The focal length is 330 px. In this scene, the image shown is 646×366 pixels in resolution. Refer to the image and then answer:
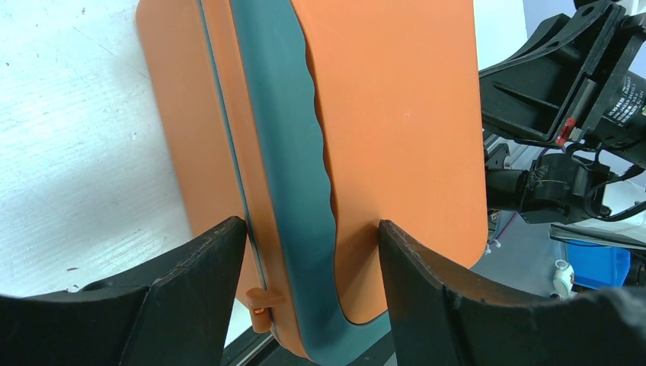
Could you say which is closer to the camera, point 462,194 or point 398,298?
point 398,298

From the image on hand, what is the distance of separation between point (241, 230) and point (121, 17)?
17.8cm

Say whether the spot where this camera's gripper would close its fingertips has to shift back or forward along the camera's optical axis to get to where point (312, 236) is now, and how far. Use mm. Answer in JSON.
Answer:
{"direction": "back", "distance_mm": 22}

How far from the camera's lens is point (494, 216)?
547mm

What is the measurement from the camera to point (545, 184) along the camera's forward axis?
41.0 cm

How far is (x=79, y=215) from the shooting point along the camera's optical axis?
207mm

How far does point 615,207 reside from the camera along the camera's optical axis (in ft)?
1.236

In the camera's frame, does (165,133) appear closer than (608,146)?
Yes

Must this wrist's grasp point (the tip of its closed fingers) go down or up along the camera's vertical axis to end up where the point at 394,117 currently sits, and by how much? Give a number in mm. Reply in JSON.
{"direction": "up", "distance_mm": 49}

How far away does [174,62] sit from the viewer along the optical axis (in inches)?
6.34

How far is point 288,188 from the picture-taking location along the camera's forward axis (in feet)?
0.395

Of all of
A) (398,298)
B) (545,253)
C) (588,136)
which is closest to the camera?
(398,298)

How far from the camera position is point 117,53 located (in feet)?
0.700

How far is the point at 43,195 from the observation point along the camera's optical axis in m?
0.195

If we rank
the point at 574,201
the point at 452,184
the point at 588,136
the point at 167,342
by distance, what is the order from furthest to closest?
the point at 574,201, the point at 588,136, the point at 452,184, the point at 167,342

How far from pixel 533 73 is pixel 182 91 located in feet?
0.773

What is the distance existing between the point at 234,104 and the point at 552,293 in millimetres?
912

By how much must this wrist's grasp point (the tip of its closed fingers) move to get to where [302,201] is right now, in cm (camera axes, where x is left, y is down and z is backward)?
(0.2, -1.2, 2.6)

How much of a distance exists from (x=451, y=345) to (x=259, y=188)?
0.083m

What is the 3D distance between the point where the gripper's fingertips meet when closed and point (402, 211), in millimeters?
46

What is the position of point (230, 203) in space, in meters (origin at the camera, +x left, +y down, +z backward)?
(0.042, 0.008, -0.151)

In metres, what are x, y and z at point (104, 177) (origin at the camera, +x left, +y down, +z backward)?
(0.142, -0.007, -0.214)

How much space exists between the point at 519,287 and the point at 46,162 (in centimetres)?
74.2

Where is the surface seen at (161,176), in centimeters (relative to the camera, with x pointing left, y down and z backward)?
(11.4, -0.8, -23.5)

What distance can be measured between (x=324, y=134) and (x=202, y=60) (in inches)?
2.27

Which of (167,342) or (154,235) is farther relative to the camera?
(154,235)

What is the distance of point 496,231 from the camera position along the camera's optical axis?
0.559 metres
